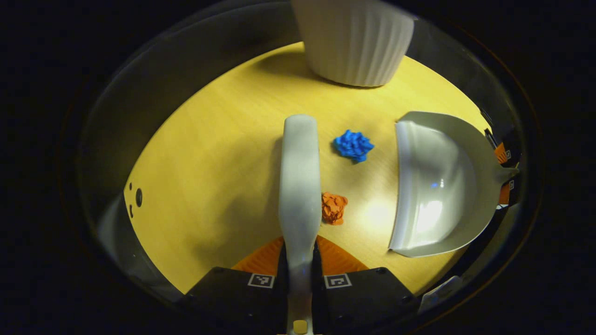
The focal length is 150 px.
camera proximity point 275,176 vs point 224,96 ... point 275,176
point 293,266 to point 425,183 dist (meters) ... 0.212
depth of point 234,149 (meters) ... 0.199
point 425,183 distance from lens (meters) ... 0.159
